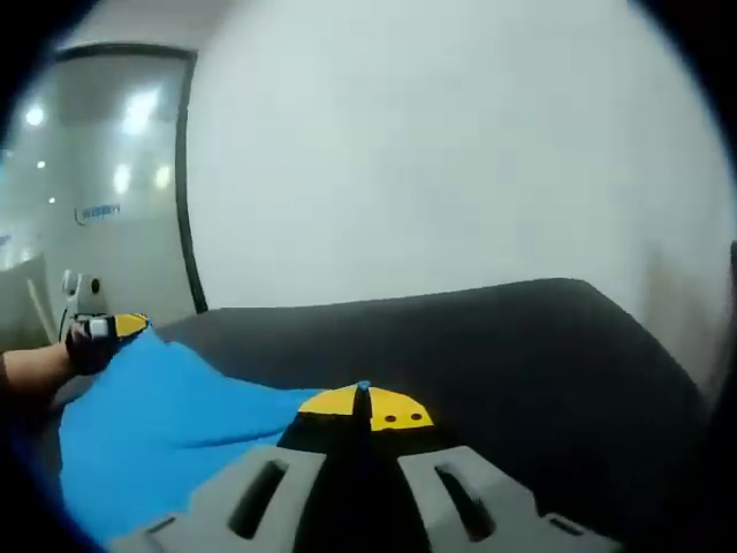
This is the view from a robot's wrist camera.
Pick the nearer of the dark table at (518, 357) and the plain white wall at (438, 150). Looking at the dark table at (518, 357) and the plain white wall at (438, 150), what sits nearer the lens is the dark table.
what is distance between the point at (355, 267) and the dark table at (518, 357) The vector from the point at (355, 267) to the dark table at (518, 357) has a length of 15.7 inches.
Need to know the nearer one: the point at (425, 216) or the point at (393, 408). Between the point at (425, 216) and the point at (393, 408), the one more in the foreground is the point at (393, 408).
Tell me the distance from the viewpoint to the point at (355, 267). Measured from the camera, the point at (355, 267) is 20.4 inches away.
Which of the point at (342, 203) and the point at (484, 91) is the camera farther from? Between the point at (484, 91) and the point at (342, 203), the one that lies farther from the camera is the point at (342, 203).
